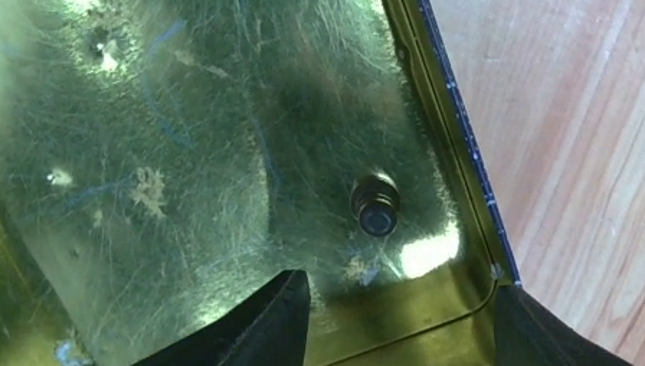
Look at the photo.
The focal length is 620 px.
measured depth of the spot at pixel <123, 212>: 20.5 cm.
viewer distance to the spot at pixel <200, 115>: 19.7 cm.
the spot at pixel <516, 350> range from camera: 10.8 cm.
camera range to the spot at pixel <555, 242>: 20.3 cm.
